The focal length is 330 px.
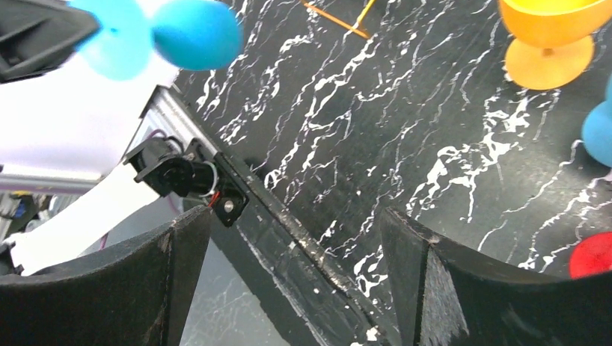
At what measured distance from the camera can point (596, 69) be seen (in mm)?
314

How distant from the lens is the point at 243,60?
0.602 meters

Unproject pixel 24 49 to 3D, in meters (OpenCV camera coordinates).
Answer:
(-0.222, -0.097, 0.256)

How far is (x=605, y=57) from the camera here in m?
0.312

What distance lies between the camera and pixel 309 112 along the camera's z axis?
50.4cm

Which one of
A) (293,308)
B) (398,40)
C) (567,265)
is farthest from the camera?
(293,308)

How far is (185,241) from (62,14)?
247 millimetres

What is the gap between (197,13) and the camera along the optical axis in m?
0.330

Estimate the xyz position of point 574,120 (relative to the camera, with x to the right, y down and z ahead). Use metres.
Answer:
(0.270, -0.053, 0.319)

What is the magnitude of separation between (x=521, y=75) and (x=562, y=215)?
15.4cm

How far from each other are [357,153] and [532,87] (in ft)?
0.698

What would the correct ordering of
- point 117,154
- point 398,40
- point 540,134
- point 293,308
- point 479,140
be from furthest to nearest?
point 117,154, point 293,308, point 398,40, point 479,140, point 540,134

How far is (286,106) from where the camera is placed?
1.744 ft

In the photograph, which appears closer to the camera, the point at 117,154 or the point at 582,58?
the point at 582,58

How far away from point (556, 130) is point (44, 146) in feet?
2.889

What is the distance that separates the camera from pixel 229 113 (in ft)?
1.994

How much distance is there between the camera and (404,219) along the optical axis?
12.0 centimetres

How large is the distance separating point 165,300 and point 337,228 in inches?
14.39

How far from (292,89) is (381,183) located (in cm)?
21.8

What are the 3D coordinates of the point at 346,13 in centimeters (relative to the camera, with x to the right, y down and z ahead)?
(6.0, -24.1, 48.6)

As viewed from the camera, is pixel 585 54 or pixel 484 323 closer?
pixel 484 323

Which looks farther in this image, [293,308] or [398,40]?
[293,308]

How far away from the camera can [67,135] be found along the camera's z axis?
694mm
